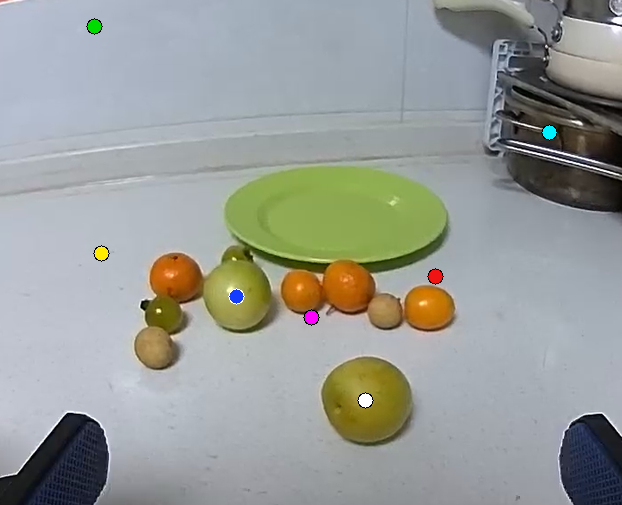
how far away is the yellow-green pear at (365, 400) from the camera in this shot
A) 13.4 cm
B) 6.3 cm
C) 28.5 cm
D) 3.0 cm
C) 28.5 cm
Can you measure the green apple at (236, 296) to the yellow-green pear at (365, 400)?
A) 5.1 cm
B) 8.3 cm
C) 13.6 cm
C) 13.6 cm
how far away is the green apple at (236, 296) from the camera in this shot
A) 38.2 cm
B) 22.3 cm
A) 38.2 cm
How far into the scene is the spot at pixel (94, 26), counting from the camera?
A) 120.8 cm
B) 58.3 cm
B) 58.3 cm
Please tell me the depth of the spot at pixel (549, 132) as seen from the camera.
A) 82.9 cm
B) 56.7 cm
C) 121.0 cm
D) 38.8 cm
B) 56.7 cm
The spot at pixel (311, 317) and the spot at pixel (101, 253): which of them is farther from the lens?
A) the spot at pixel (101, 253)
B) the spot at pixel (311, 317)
A) the spot at pixel (101, 253)
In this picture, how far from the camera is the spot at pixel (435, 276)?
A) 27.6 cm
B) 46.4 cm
B) 46.4 cm
